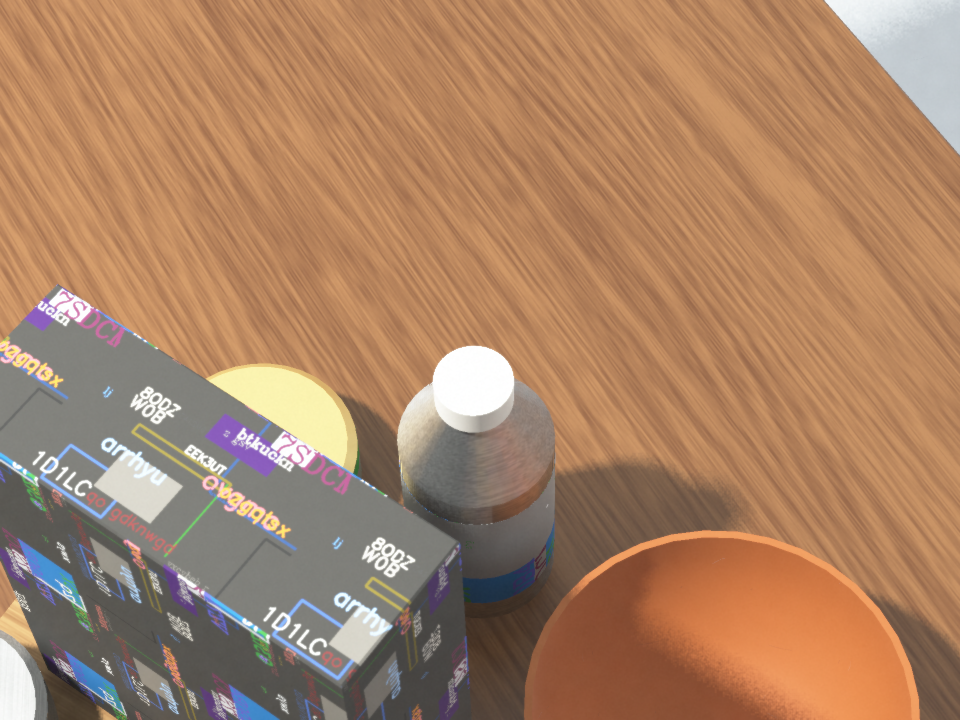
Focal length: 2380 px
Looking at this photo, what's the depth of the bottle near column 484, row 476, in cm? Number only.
90.2

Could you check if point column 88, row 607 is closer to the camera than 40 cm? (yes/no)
no

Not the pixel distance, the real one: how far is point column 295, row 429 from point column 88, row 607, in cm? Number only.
16.2

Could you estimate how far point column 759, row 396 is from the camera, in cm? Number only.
104.5

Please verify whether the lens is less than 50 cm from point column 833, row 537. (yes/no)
no

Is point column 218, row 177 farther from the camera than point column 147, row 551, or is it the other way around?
point column 218, row 177

